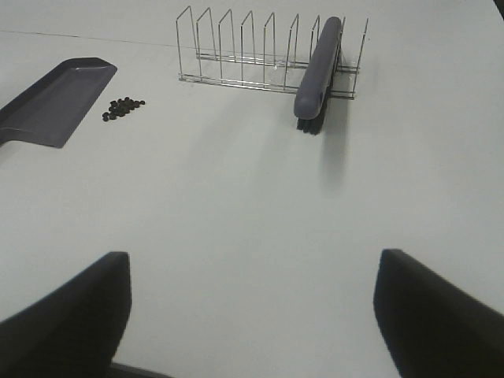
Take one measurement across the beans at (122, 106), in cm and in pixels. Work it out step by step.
True size ≈ 6.1 cm
Edges: (102, 114), (140, 100)
Size in the image = √((140 − 102)² + (114 − 100)²) = 40 px
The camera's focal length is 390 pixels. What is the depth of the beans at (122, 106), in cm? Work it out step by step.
Distance from the camera = focal length × true size / size in the image = 390 × 6.1 / 40 = 59.5 cm
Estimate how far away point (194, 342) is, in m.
0.360
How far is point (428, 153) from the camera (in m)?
0.542
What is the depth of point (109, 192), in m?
0.489
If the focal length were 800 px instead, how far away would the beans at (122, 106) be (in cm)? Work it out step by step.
Distance from the camera = focal length × true size / size in the image = 800 × 6.1 / 40 = 122.0 cm
